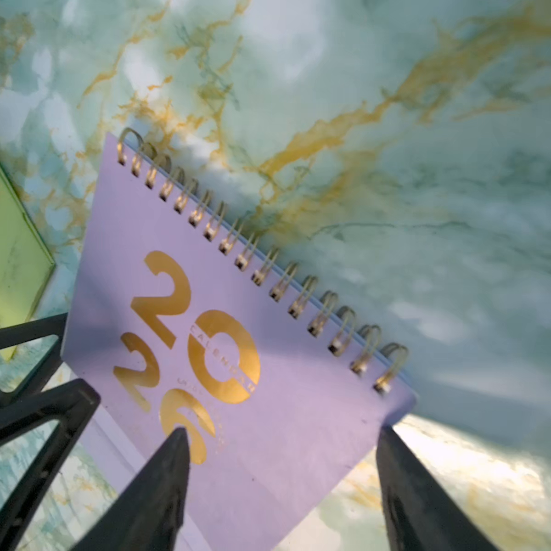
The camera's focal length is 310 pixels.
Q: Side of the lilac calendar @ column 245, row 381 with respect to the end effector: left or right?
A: Left
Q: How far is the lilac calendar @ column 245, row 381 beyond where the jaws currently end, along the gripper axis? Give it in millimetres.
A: 27mm
